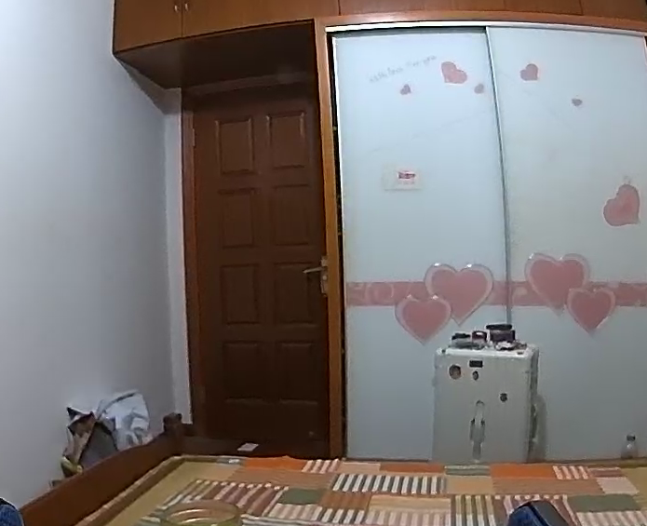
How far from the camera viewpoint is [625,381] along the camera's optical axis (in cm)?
219.2

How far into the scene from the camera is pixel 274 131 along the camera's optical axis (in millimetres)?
3142

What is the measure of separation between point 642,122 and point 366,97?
124.0 centimetres

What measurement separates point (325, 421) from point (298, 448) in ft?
0.681

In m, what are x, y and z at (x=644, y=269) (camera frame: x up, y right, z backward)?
(0.018, 1.379, -2.201)

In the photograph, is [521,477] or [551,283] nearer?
[521,477]

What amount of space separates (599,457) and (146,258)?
2.416 m

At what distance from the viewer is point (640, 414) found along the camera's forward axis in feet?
7.111

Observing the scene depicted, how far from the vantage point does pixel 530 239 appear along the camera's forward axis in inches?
90.69

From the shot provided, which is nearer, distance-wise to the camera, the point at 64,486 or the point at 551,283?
the point at 64,486

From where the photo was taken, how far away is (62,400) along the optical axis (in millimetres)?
2063

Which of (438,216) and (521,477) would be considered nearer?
(521,477)

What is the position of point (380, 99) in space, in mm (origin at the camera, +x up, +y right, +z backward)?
(717, 254, -2444)

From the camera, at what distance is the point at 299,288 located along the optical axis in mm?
3083

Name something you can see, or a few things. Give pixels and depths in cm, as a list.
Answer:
- bed [465,485]: 135.7 cm

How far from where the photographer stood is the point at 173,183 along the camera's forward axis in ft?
10.528

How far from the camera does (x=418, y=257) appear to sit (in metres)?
2.396

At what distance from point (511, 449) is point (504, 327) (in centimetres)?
46.0
